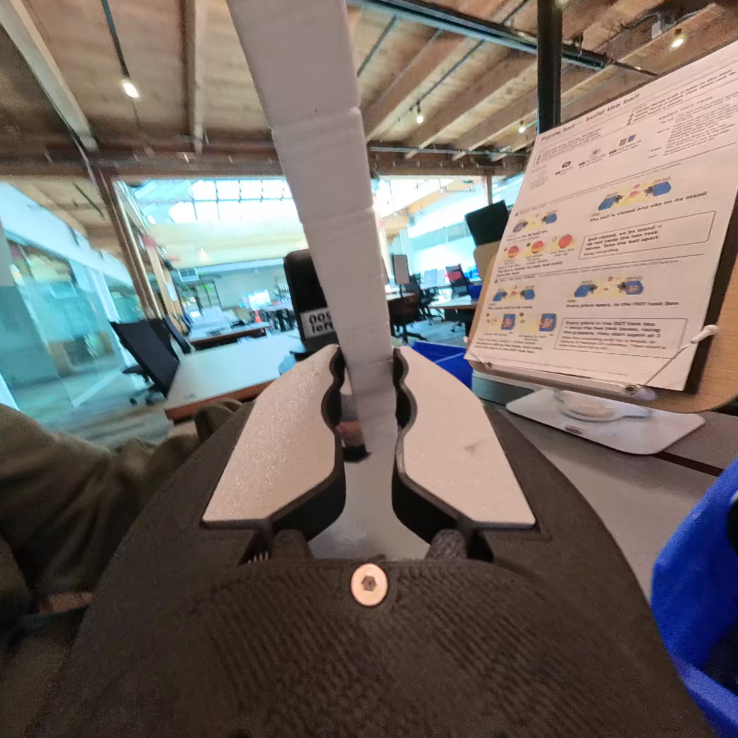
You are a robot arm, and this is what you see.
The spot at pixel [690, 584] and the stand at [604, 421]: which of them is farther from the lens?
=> stand at [604, 421]
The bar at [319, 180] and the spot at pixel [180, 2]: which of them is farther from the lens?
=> spot at pixel [180, 2]
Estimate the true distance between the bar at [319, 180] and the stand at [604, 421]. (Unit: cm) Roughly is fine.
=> 56
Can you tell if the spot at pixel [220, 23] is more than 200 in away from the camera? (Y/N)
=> N
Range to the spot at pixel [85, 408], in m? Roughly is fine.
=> 4.15
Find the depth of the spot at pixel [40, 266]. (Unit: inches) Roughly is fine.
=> 178
